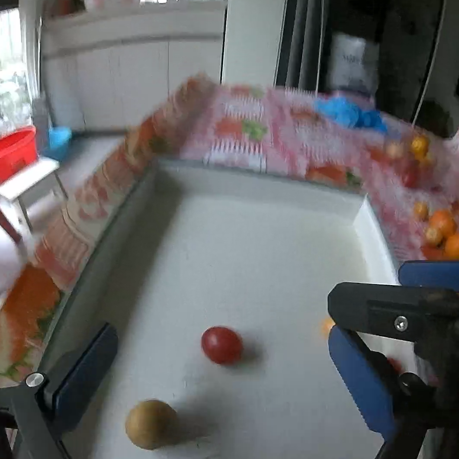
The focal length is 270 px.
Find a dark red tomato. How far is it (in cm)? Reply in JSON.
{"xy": [222, 345], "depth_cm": 13.8}
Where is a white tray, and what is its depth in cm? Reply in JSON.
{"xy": [203, 247], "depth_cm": 20.8}
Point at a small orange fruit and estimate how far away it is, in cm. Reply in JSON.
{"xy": [441, 220], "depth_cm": 23.5}
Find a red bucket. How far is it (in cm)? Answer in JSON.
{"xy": [8, 154], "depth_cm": 87.4}
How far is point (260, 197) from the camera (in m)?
0.249
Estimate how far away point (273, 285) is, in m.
0.188
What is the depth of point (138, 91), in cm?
128.4
